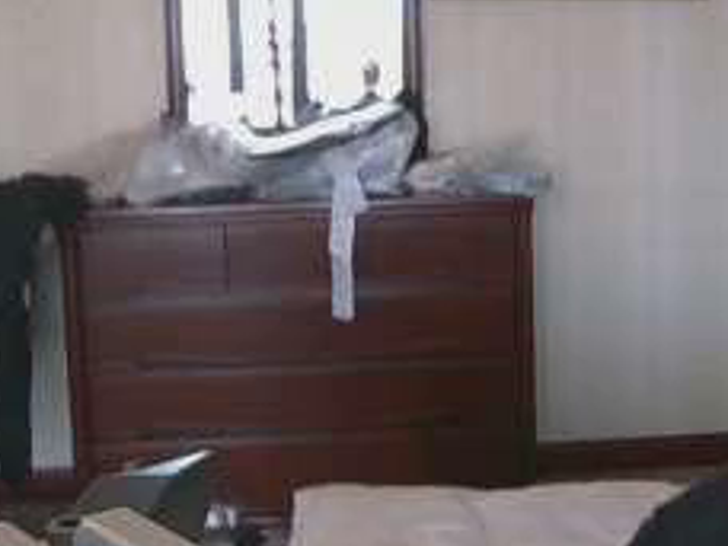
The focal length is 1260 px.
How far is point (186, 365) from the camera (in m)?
3.14
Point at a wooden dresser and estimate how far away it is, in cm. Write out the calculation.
Pixel: (202, 340)
Opposite edges: (67, 364), (530, 349)
Apparent size = sqrt((530 - 67)**2 + (364 - 349)**2) = 463 px
Real size ~ 115.8 cm
Depth = focal length * real size / apparent size = 1260 * 115.8 / 463 = 315.1 cm
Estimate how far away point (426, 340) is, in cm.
318.9
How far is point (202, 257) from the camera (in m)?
3.12
